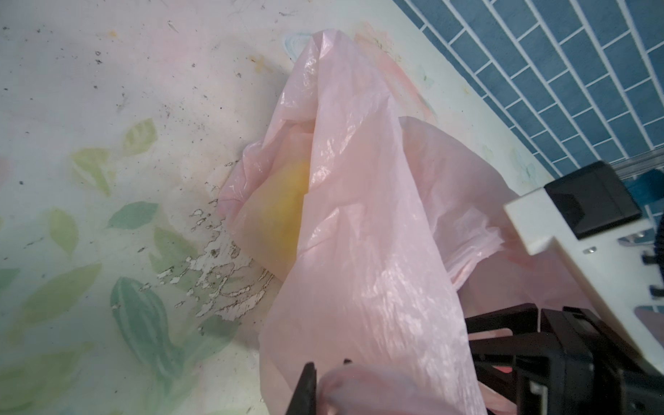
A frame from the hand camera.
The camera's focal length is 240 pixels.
estimated depth of pixel column 162, row 179 - 173 mm.
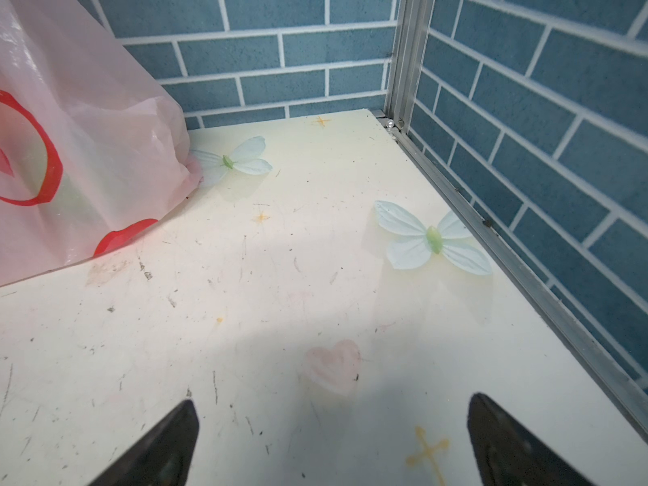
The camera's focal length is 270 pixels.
estimated depth of pixel column 301, row 444 - 146 mm.
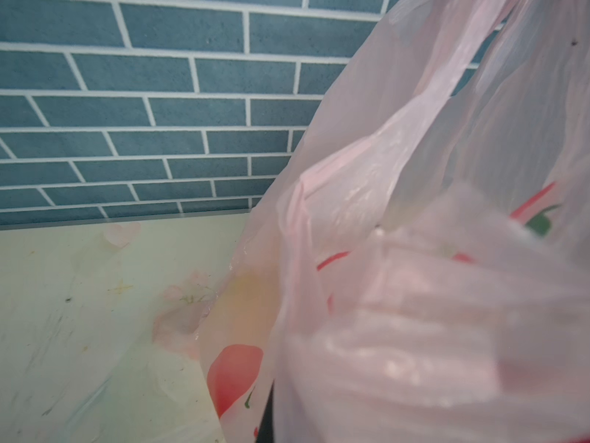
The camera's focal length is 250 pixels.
estimated depth of pixel column 78, row 247 - 356 mm.
